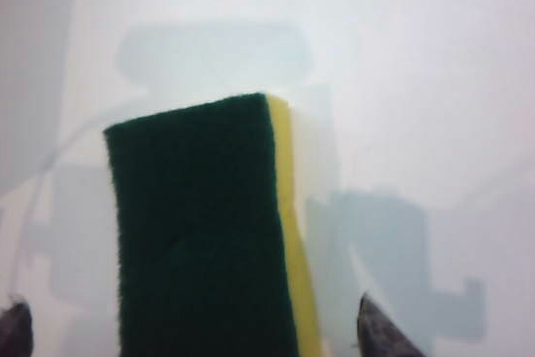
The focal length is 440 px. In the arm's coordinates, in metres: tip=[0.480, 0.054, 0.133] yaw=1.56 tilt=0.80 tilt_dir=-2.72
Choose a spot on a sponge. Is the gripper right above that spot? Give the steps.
Sponge: pixel (216, 292)
Spot straight below the gripper: (283, 268)
Gap right in the image ≈ -0.025 m
Gap up in the image ≈ -0.010 m
Image right, in the arm's axes = (cos(yaw), sin(yaw)) = (cos(1.56), sin(1.56)) = (0.011, 1.000)
Image up, in the arm's axes = (-sin(yaw), cos(yaw)) = (-1.000, 0.011)
Move = gap right · image right + gap up · image up = -0.025 · (0.011, 1.000) + (-0.010) · (-1.000, 0.011) = (0.010, -0.025) m
New position = tip + move = (0.480, 0.054) + (0.010, -0.025) = (0.490, 0.029) m
Distance to move = √(0.010² + (-0.025)²) = 0.027 m
Lined up (within 0.02 m)? 0.027 ≥ 0.02, so no
